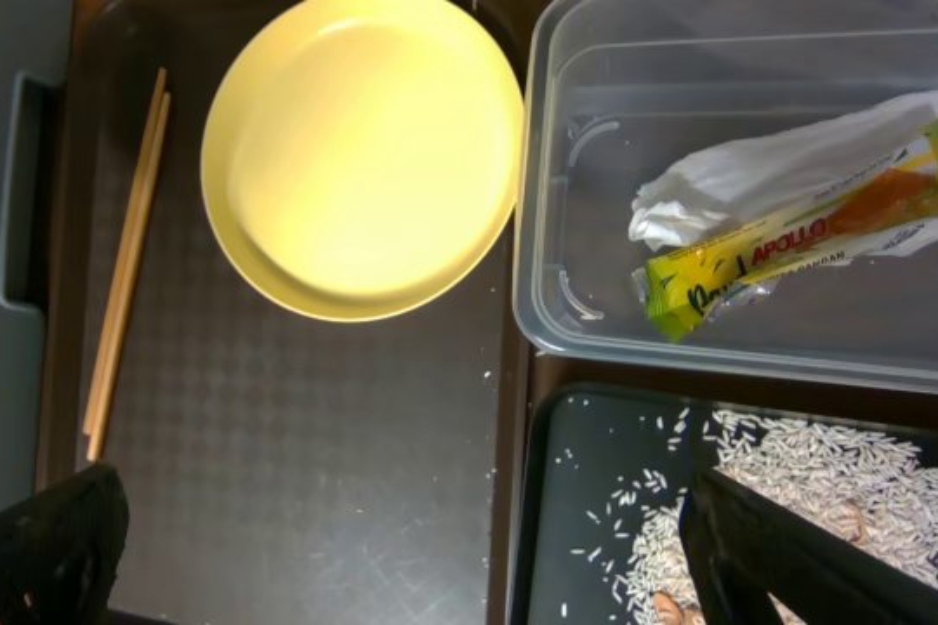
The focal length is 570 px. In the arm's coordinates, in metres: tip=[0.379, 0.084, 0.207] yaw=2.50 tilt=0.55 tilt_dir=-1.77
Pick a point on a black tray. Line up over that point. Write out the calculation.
Black tray: at (587, 424)
Spot straight below the gripper: (499, 400)
Error right in the image ≈ 0.044 m
Error up in the image ≈ -0.011 m
Image right, in the arm's axes = (cos(yaw), sin(yaw)) = (cos(2.50), sin(2.50)) = (-0.801, 0.598)
Image up, in the arm's axes = (-sin(yaw), cos(yaw)) = (-0.598, -0.801)
Move = error right × image right + error up × image up = 0.044 × (-0.801, 0.598) + (-0.011) × (-0.598, -0.801) = (-0.029, 0.035) m
New position = tip + move = (0.379, 0.084) + (-0.029, 0.035) = (0.350, 0.119) m
Length of the move = √((-0.029)² + 0.035²) = 0.045 m
Lined up before the move (within 0.02 m)? 0.045 ≥ 0.02, so no
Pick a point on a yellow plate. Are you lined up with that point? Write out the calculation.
Yellow plate: at (360, 150)
Spot straight below the gripper: (499, 400)
Error right in the image ≈ -0.078 m
Error up in the image ≈ 0.141 m
Image right, in the arm's axes = (cos(yaw), sin(yaw)) = (cos(2.50), sin(2.50)) = (-0.801, 0.598)
Image up, in the arm's axes = (-sin(yaw), cos(yaw)) = (-0.598, -0.801)
Move = error right × image right + error up × image up = -0.078 × (-0.801, 0.598) + 0.141 × (-0.598, -0.801) = (-0.022, -0.160) m
New position = tip + move = (0.379, 0.084) + (-0.022, -0.160) = (0.357, -0.076) m
Length of the move = √((-0.022)² + (-0.160)²) = 0.162 m
Lined up (within 0.02 m)? 0.162 ≥ 0.02, so no
